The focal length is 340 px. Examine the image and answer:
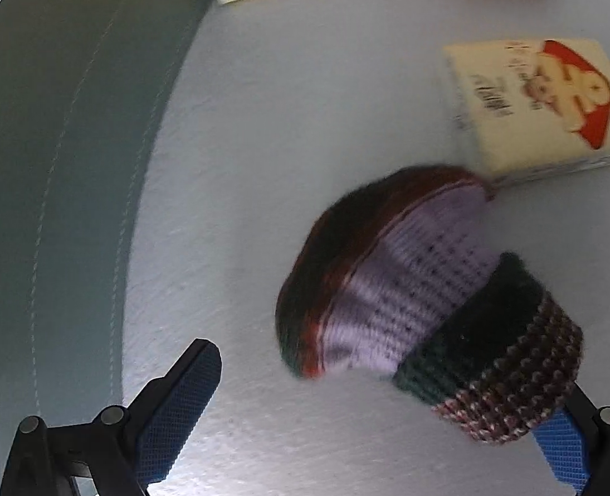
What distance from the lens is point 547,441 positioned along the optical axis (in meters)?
0.060

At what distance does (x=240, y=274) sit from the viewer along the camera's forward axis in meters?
0.118

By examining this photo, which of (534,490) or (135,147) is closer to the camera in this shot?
(534,490)

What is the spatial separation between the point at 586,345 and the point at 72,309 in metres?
0.191

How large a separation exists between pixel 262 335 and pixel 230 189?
0.171 feet

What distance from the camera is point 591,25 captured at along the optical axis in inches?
3.63

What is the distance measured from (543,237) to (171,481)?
18.0cm

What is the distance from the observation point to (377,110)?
11.2 centimetres

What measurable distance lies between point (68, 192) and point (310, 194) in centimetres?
9.0

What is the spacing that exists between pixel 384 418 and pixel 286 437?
0.118 ft

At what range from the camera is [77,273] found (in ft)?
0.367

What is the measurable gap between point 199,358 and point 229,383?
1.07 inches

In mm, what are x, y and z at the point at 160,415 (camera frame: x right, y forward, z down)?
(-38, 73, 41)

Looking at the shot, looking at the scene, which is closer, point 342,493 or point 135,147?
point 342,493

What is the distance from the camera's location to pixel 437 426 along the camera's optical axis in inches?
3.90

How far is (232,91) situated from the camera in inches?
4.92

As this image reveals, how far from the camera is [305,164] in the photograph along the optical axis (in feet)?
0.380

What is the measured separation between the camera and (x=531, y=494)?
0.086 metres

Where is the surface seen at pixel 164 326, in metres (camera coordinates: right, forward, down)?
(-0.055, 0.123, 0.030)

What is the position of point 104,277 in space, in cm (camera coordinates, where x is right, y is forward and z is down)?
(-8.4, 12.5, 1.2)

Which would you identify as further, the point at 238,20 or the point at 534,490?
the point at 238,20
